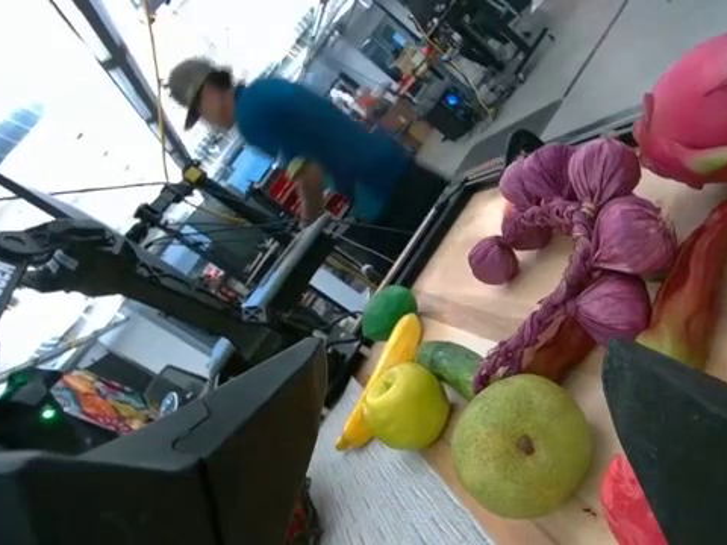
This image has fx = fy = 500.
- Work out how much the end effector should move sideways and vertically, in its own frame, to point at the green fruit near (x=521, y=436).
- Right: 45 mm / down: 121 mm
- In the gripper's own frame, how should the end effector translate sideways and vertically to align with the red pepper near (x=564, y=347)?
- Right: 85 mm / down: 106 mm
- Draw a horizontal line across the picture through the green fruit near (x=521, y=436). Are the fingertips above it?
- Yes
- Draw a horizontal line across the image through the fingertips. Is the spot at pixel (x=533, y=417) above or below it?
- Below
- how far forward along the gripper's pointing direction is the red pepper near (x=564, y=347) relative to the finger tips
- ~193 mm
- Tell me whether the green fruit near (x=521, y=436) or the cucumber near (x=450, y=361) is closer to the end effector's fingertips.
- The green fruit
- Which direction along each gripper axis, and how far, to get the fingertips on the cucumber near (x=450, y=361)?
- Right: 16 mm / down: 168 mm / forward: 280 mm
